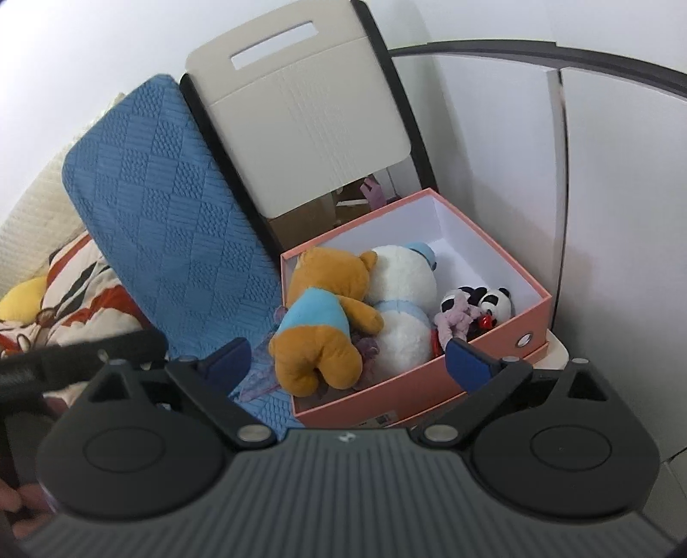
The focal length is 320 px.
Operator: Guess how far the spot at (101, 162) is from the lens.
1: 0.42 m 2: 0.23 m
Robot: 1: 0.42 m
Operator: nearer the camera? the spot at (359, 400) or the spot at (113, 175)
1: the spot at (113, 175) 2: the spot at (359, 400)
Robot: 2: the spot at (359, 400)
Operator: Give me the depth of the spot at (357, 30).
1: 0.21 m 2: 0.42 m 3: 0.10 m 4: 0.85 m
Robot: 2: 0.42 m
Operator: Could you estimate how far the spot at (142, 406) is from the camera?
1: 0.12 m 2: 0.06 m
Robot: 2: 0.06 m
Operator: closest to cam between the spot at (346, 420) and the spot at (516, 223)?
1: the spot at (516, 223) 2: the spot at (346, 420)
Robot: 2: the spot at (346, 420)
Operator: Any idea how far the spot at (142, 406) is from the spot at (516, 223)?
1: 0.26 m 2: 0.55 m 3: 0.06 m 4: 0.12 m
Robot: 2: 0.55 m
